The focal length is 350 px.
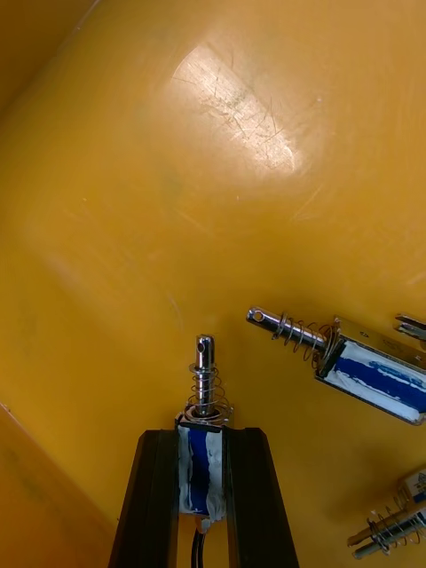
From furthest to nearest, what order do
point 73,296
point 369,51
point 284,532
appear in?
1. point 73,296
2. point 369,51
3. point 284,532

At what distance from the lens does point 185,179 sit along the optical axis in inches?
4.06

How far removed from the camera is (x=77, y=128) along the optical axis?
0.105 m

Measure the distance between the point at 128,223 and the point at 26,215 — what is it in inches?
1.35

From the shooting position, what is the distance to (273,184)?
10.0 centimetres

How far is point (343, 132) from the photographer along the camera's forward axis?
0.095 m

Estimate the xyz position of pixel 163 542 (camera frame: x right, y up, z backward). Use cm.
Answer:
(-0.8, -5.2, -6.7)

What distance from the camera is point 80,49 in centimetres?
10.1

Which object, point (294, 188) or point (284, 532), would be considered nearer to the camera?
point (284, 532)

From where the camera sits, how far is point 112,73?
0.101m

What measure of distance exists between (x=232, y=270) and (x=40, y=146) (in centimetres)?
7.1

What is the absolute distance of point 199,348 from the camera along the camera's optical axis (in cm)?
10.2

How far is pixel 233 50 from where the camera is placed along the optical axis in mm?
96

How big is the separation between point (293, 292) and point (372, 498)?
72 millimetres

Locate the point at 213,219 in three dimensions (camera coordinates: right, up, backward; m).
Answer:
(0.003, 0.017, -0.104)

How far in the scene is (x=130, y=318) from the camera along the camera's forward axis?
0.112m

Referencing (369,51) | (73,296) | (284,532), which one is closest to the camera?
(284,532)

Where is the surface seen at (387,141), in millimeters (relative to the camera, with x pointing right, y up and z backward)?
(50, 37, -94)

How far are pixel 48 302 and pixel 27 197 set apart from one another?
34mm

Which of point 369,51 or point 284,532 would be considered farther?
point 369,51

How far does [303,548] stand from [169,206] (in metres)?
0.121

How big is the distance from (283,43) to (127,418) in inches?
4.87
